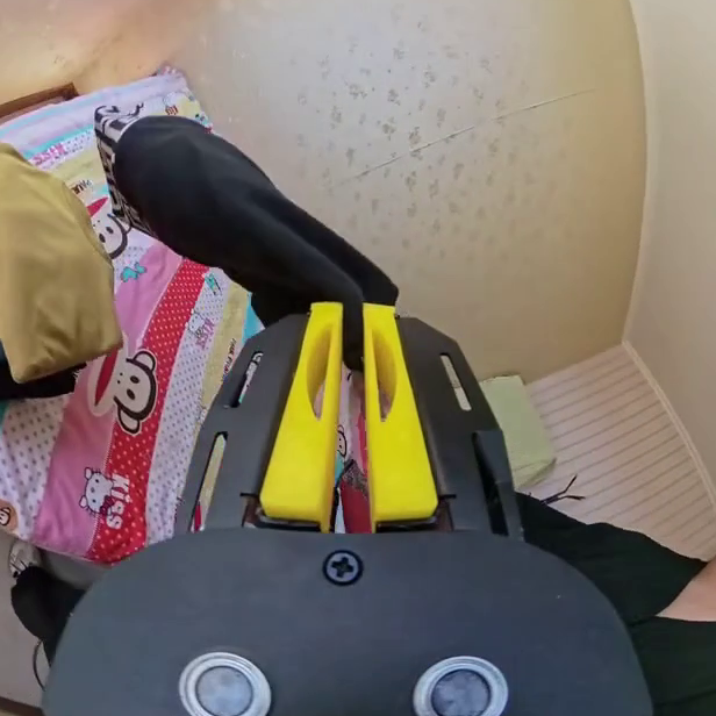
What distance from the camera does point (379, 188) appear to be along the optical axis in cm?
149.4

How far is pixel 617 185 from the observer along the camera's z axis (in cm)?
140.8

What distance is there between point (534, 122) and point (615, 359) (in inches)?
91.60

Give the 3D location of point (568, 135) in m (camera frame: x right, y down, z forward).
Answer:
(1.109, -1.111, 1.224)

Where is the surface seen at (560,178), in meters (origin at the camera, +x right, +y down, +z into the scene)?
(1.126, -0.949, 1.412)

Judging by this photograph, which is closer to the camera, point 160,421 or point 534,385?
point 160,421

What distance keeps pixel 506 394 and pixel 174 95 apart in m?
2.995

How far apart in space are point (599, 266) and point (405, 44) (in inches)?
74.02

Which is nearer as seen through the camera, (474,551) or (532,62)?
(474,551)

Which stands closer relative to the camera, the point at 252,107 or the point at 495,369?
the point at 252,107

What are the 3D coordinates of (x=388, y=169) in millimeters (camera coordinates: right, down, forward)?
(151, -910, 1414)

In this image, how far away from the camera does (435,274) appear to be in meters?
1.899

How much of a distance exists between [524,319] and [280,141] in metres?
1.984

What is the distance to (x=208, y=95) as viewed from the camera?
108.2 cm

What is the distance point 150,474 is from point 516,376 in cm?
278.4

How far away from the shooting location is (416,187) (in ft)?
4.887

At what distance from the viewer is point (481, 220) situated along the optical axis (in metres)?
1.623

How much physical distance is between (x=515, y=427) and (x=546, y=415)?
37.5 centimetres

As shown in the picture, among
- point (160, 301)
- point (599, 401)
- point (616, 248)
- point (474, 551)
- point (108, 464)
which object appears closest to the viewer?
point (474, 551)

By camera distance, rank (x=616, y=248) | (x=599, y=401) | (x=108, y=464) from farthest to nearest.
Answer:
(x=599, y=401) > (x=616, y=248) > (x=108, y=464)

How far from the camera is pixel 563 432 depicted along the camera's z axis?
244.9 cm

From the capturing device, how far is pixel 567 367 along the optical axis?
2.709m

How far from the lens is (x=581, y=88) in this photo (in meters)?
1.023
